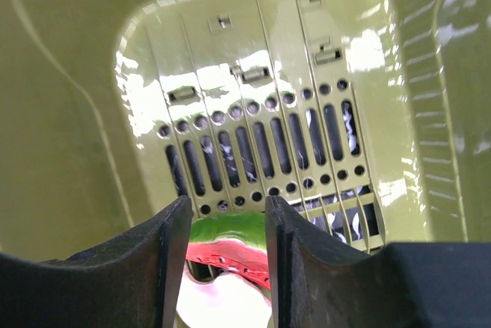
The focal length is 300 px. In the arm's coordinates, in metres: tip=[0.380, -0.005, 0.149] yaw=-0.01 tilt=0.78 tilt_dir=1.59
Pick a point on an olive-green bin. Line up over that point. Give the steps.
Olive-green bin: at (125, 97)
Going straight down, the gripper lands at: (234, 173)
Gap right in the image: about -0.091 m
Gap up in the image: about 0.066 m
Image right, in the arm's axes = (cos(yaw), sin(yaw)) = (cos(-0.01), sin(-0.01)) = (1.000, -0.010)
Image up, in the arm's axes = (-sin(yaw), cos(yaw)) = (0.010, 1.000)
Move = gap right * image right + gap up * image up = -0.091 * (1.000, -0.010) + 0.066 * (0.010, 1.000) = (-0.090, 0.067) m
Goal = tip + move = (0.380, -0.005) + (-0.090, 0.067) = (0.290, 0.062) m
Length of the move = sqrt((-0.090)^2 + 0.067^2) = 0.112 m
Lined up to begin with (within 0.02 m)? 0.112 >= 0.02, so no
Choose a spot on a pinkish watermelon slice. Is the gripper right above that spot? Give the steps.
Pinkish watermelon slice: at (226, 246)
Going straight down, the gripper lands at: (234, 173)
Gap right in the image: about -0.004 m
Gap up in the image: about -0.051 m
Image right, in the arm's axes = (cos(yaw), sin(yaw)) = (cos(-0.01), sin(-0.01)) = (1.000, -0.010)
Image up, in the arm's axes = (-sin(yaw), cos(yaw)) = (0.010, 1.000)
Move = gap right * image right + gap up * image up = -0.004 * (1.000, -0.010) + (-0.051) * (0.010, 1.000) = (-0.005, -0.051) m
Goal = tip + move = (0.380, -0.005) + (-0.005, -0.051) = (0.375, -0.056) m
Length of the move = sqrt((-0.005)^2 + (-0.051)^2) = 0.051 m
Lined up (within 0.02 m)? 0.051 >= 0.02, so no
